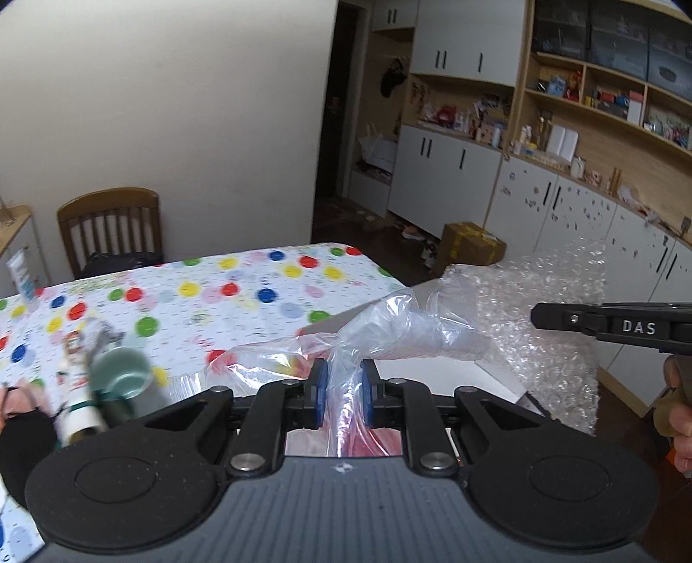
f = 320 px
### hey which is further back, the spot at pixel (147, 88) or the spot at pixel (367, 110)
The spot at pixel (367, 110) is more distant.

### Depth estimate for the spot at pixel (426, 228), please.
About 2.49 meters from the camera.

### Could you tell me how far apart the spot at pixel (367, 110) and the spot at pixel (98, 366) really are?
Around 3.18 meters.

